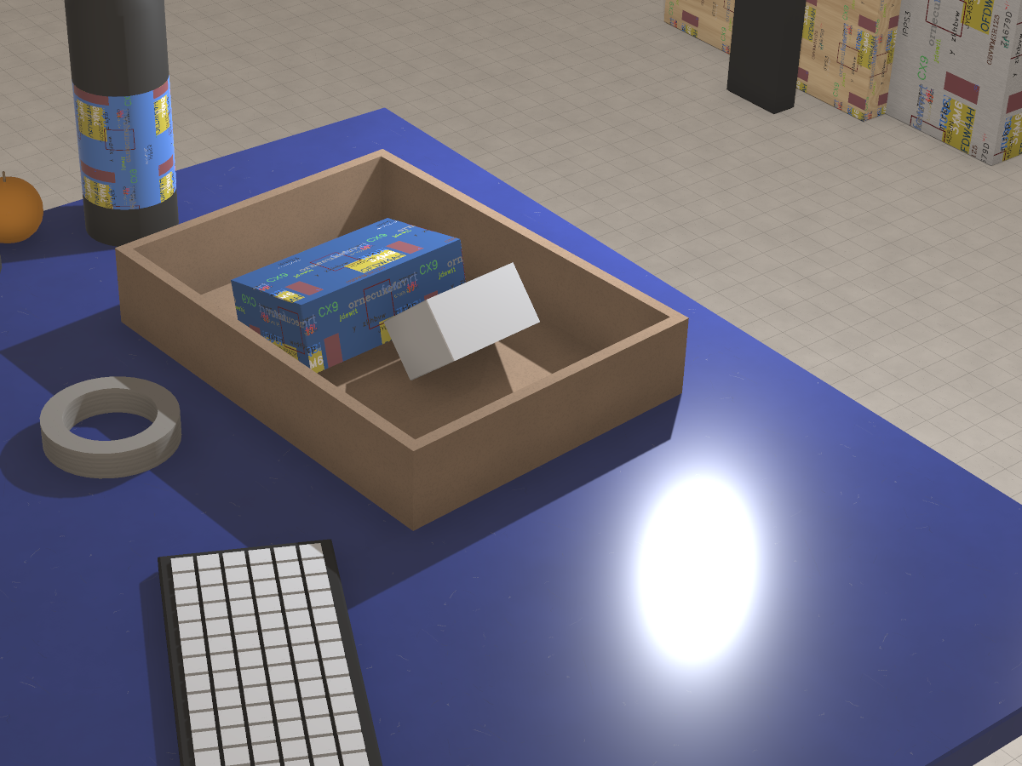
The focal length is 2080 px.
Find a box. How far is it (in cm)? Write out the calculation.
Position in the image: (347, 290)
Edges: (257, 332), (461, 252)
Apparent size = sqrt((461 - 257)^2 + (332 - 252)^2) = 219 px
Physical size ≈ 19.1 cm
Distance from the camera = focal length * physical size / apparent size = 2080 * 19.1 / 219 = 181.4 cm
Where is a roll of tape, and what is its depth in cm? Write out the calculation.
Position in the image: (113, 452)
Edges: (41, 433), (180, 421)
Apparent size = sqrt((180 - 41)^2 + (433 - 421)^2) = 140 px
Physical size ≈ 11.0 cm
Distance from the camera = focal length * physical size / apparent size = 2080 * 11.0 / 140 = 163.4 cm
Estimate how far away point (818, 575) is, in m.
1.568
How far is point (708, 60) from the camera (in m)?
4.202
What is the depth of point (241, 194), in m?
2.048
